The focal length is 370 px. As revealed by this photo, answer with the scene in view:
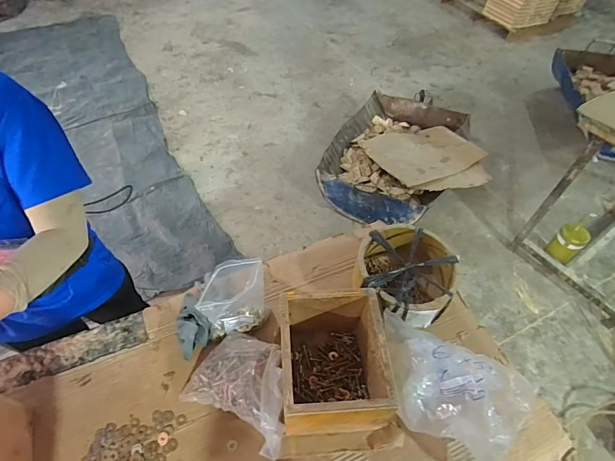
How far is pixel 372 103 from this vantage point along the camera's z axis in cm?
218.1

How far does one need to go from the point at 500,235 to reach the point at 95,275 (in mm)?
1766

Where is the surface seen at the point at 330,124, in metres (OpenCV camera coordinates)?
(0.150, -0.693, 2.404)

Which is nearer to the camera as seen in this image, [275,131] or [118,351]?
[118,351]

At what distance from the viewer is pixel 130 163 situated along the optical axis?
2.064 m

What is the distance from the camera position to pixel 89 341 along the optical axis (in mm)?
777

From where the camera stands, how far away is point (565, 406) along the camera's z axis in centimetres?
143.2

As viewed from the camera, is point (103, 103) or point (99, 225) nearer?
point (99, 225)

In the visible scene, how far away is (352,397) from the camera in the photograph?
0.700 metres

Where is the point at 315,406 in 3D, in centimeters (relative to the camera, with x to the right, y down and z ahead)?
(1.2, 26.8, 55.9)

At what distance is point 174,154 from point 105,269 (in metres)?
1.400

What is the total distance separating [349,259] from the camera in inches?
35.60

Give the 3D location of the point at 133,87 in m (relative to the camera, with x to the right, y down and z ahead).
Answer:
(-1.158, -0.954, 2.456)

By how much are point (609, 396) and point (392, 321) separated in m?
1.334

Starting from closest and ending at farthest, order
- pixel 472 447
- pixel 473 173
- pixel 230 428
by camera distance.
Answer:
pixel 472 447, pixel 230 428, pixel 473 173

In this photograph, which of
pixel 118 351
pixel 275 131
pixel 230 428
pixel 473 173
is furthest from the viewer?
pixel 275 131

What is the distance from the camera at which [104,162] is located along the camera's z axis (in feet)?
6.853

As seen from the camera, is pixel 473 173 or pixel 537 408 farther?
pixel 473 173

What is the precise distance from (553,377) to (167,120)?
240.9 cm

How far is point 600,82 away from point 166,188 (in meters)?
2.555

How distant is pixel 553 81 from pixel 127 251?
104.81 inches

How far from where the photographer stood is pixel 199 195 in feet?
6.475

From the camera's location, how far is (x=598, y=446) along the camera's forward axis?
1.354 m
